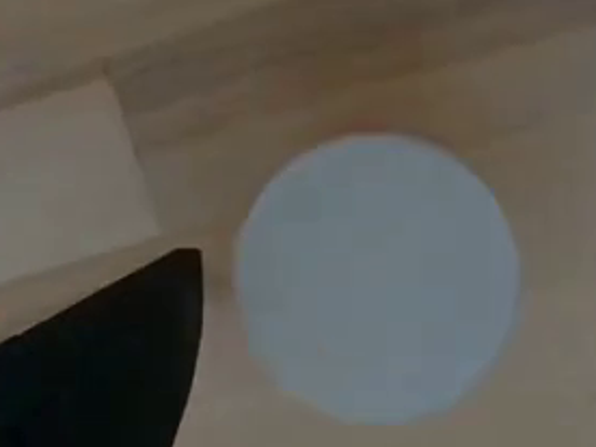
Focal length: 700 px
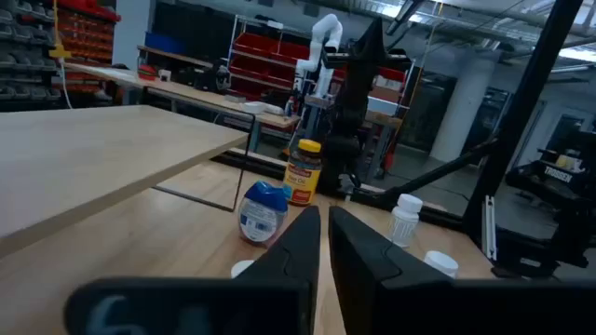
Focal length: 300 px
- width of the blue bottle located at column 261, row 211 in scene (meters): 0.068
